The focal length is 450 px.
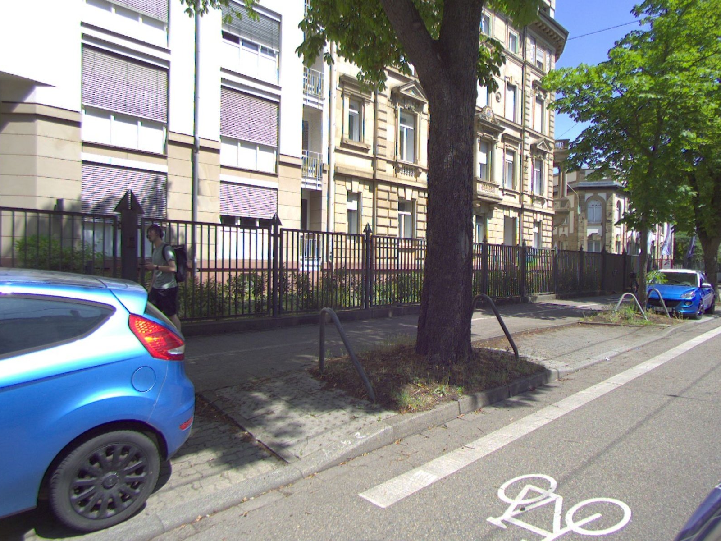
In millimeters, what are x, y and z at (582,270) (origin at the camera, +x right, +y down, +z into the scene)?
(9649, 5, 19189)

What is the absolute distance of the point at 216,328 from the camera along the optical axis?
26.7ft

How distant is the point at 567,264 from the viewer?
18200 mm

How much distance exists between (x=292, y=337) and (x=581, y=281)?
15.8 meters

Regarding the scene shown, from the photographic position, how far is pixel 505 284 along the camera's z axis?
15141 mm

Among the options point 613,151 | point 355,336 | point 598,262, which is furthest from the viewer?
point 598,262

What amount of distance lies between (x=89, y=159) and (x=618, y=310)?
14466mm

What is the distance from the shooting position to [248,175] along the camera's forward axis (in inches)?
589

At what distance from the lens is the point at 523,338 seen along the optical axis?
895cm

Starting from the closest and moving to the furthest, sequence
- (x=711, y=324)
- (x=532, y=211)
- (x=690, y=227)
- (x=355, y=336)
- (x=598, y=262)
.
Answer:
(x=355, y=336), (x=711, y=324), (x=690, y=227), (x=598, y=262), (x=532, y=211)

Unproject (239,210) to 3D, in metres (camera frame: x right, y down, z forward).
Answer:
(-3.99, -1.89, 14.85)

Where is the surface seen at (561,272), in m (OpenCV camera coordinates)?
(8.19, 0.09, 17.99)

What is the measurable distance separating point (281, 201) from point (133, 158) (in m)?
4.86

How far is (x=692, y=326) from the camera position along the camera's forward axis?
38.4 feet

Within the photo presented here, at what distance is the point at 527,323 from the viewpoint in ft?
34.2

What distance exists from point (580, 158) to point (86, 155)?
13222 mm

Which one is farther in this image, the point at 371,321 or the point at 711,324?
the point at 711,324

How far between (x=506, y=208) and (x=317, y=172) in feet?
44.8

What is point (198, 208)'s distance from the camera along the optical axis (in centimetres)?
1391

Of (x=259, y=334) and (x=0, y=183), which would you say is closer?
(x=259, y=334)

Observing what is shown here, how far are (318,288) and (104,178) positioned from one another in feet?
23.1

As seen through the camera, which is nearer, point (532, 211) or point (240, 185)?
point (240, 185)

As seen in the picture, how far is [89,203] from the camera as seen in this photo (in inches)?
473
